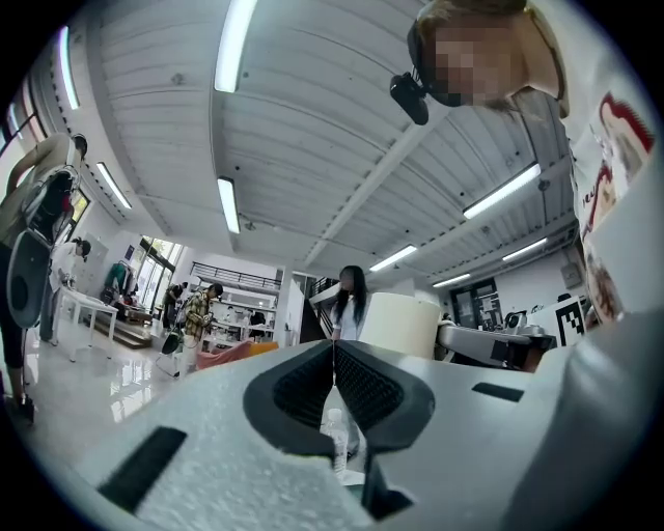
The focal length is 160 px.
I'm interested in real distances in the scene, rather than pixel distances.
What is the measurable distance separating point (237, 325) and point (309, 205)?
2.747 m

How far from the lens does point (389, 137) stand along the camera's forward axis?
1.382 metres

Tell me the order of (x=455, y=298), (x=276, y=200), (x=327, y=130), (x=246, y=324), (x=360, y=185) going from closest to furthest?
(x=327, y=130) → (x=360, y=185) → (x=276, y=200) → (x=246, y=324) → (x=455, y=298)

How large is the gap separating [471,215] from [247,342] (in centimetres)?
348.1

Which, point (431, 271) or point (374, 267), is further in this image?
point (431, 271)

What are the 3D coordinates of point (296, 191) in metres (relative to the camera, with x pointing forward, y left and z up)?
(2.183, 0.536, 1.108)

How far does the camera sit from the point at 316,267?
15.422 ft

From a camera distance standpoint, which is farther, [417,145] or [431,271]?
[431,271]

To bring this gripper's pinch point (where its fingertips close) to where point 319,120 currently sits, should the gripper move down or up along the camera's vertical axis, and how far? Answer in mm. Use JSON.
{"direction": "up", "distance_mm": 1551}

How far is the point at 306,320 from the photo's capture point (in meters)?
7.041

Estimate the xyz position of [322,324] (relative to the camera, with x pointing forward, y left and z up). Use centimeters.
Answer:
(733.2, 48.4, -286.9)

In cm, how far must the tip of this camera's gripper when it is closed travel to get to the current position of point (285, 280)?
405.3

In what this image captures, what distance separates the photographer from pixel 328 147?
1.565 metres

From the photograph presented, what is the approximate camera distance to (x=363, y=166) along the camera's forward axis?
1763 mm

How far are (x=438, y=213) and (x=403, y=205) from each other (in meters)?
0.696

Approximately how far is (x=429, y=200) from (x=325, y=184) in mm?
1617

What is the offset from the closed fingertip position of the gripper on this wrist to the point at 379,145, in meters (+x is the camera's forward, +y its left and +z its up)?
(1.373, -0.525, 1.411)

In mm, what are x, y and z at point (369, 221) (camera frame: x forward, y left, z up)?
(2712, -677, 789)

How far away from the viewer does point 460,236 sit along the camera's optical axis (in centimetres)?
269.2

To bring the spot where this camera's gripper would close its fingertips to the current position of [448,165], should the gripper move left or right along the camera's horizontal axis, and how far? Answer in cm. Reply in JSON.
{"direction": "right", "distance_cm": 148.7}

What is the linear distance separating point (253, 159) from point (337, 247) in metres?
2.452

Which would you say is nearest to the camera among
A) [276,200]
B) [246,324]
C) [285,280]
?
[276,200]

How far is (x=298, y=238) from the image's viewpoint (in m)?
3.366

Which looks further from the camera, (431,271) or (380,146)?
(431,271)

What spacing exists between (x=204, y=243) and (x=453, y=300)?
8.651m

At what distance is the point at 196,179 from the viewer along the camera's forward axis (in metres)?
1.827

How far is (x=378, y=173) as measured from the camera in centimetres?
166.4
